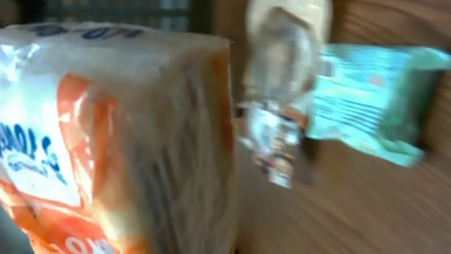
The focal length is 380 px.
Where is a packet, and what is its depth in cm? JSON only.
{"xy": [376, 80], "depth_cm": 24.1}
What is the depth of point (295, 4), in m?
0.31
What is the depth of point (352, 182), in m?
0.31
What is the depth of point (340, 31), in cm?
30.5
